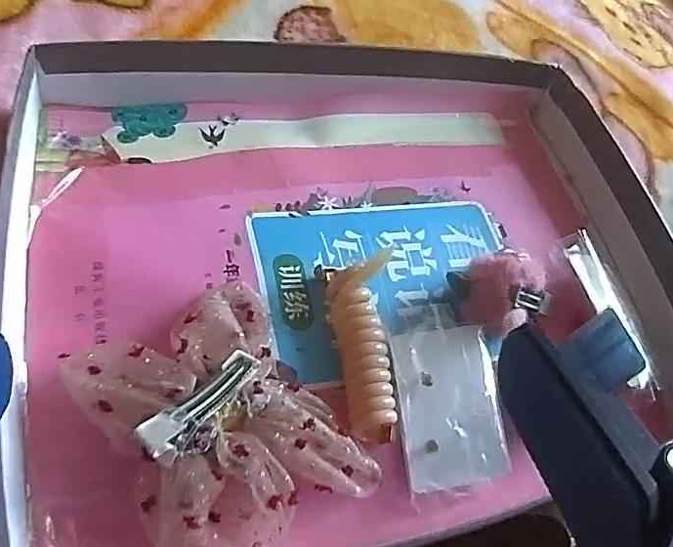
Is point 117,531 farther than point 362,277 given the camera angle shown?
No

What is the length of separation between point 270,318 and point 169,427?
6.8cm

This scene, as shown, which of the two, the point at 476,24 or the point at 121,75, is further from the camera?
the point at 476,24

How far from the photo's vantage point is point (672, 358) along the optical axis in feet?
0.900

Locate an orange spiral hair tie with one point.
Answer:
(360, 338)

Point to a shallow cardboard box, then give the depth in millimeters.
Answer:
(19,173), 215 millimeters

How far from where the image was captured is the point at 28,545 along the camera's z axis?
16.5 centimetres

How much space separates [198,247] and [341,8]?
22.3 cm

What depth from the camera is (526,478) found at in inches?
9.10

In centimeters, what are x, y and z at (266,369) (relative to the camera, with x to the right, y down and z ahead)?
(-2.3, 3.3, 20.3)

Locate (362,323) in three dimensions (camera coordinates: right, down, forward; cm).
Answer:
(1.0, 1.9, 22.9)

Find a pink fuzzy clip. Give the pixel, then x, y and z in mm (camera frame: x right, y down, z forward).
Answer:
[496, 290], at (66, 8, 241)

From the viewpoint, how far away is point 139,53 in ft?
0.848

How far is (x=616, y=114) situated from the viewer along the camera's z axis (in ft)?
1.315

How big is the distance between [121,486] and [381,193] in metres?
0.179

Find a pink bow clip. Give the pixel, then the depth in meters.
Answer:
[242,446], 0.182 meters

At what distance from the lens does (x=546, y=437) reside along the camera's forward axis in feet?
0.327

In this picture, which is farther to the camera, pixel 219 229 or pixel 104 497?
pixel 219 229

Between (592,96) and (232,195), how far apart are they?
29.2 centimetres

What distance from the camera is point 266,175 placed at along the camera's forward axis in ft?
0.914

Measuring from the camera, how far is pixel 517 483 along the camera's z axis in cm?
22.8
